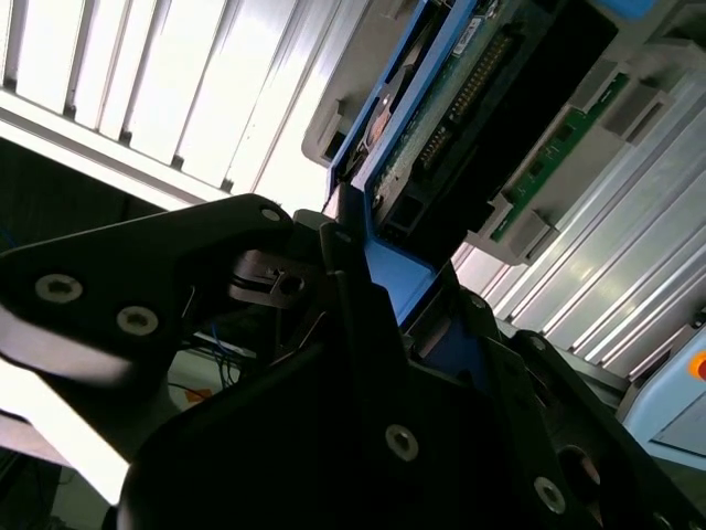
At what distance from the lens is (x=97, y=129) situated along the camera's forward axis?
0.318 metres

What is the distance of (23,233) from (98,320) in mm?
1547

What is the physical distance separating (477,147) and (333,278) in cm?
5.4

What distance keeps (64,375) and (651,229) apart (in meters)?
0.419

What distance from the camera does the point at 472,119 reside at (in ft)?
0.374

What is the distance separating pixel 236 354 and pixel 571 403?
119.8 cm

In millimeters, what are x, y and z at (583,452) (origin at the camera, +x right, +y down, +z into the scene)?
(50, 41, 93)

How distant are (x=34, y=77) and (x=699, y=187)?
501mm

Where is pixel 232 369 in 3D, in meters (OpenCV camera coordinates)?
(-0.365, 0.327, 1.331)

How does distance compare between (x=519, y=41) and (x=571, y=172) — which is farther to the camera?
(x=571, y=172)

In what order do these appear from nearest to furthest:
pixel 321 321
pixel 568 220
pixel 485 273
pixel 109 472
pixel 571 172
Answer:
pixel 109 472
pixel 321 321
pixel 571 172
pixel 568 220
pixel 485 273

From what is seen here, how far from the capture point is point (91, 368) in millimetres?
62

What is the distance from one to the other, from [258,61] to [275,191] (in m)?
0.094

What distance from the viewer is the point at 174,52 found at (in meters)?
0.291

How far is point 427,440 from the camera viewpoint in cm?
6.7

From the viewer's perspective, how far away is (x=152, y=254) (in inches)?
3.16

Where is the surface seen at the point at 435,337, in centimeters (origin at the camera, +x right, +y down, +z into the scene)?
(2.4, 2.2, 12.5)

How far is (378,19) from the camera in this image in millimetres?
275

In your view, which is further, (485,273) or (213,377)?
(213,377)

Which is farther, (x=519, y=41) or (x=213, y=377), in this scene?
(x=213, y=377)

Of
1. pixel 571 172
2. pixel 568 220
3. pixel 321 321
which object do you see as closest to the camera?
pixel 321 321

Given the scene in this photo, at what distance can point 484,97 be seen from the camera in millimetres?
112

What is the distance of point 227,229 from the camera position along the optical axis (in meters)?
0.096
